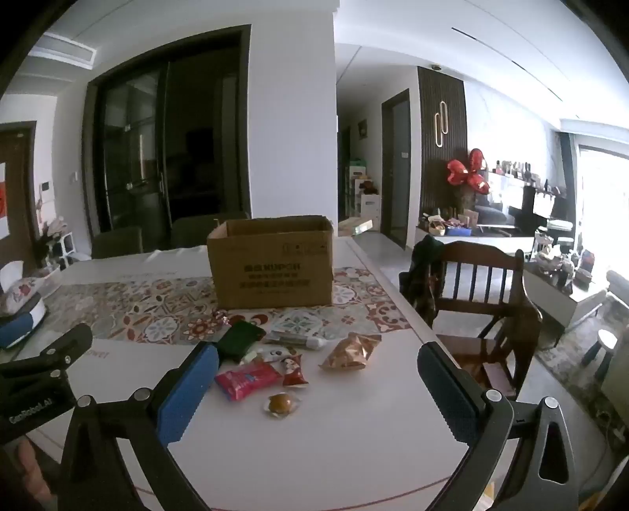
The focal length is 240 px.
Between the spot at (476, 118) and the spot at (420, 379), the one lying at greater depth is the spot at (476, 118).
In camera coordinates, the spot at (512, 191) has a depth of 2.4 metres.
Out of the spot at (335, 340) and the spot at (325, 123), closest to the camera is the spot at (335, 340).
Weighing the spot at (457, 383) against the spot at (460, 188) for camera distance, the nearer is the spot at (457, 383).
